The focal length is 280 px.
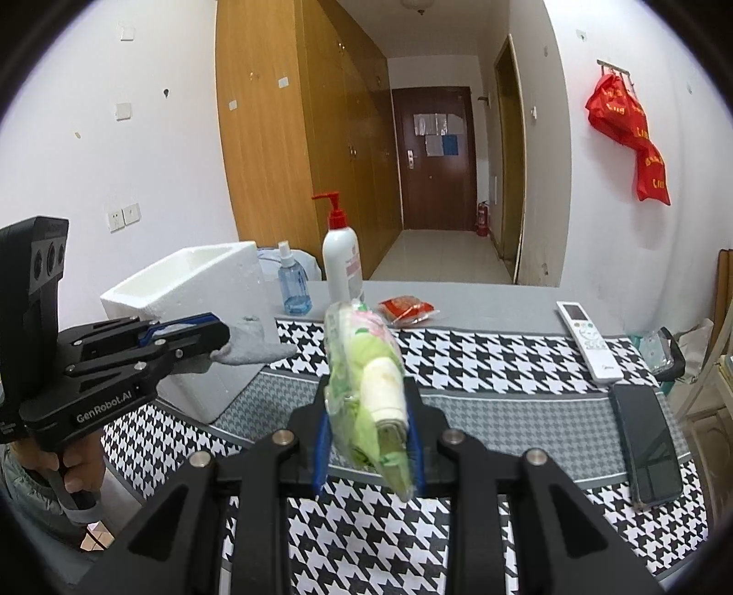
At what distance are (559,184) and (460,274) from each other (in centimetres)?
139.1

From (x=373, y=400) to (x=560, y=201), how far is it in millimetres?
1444

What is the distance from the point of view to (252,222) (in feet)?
5.118

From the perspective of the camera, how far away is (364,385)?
3.82 inches

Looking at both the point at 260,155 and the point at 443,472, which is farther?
the point at 260,155

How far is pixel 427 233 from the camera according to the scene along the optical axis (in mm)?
3554

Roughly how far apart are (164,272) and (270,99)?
135.5cm

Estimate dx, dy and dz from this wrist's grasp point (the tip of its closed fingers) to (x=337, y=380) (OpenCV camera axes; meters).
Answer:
(-0.013, -0.010, -0.023)

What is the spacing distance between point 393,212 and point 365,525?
3.394 m

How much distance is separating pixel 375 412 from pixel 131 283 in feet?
1.290

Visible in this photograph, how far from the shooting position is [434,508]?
181mm

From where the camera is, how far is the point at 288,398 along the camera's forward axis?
309 millimetres

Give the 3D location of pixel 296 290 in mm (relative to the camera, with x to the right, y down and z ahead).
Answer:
(-120, -36, 466)

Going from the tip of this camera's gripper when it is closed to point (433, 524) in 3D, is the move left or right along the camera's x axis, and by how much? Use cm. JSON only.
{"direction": "right", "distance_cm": 5.0}

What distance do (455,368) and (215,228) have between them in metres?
1.585

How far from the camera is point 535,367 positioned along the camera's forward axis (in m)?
0.301

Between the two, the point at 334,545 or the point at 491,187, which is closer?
the point at 334,545

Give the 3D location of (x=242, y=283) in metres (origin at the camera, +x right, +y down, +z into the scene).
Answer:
(-0.149, -0.033, 0.312)

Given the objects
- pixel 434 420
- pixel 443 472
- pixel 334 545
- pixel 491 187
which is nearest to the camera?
pixel 443 472

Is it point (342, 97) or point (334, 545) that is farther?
point (342, 97)

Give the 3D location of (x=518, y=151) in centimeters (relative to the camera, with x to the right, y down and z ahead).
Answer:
(138.5, -146.1, 198.7)

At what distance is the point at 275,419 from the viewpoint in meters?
0.281

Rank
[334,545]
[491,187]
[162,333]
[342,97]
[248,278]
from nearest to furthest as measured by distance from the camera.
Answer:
[162,333] < [334,545] < [248,278] < [342,97] < [491,187]

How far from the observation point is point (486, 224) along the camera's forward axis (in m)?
3.265

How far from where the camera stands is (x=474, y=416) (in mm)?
258

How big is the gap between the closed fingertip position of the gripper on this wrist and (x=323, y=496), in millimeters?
145

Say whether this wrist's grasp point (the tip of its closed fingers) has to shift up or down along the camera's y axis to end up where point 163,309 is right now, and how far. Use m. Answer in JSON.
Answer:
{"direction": "up", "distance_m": 0.039}
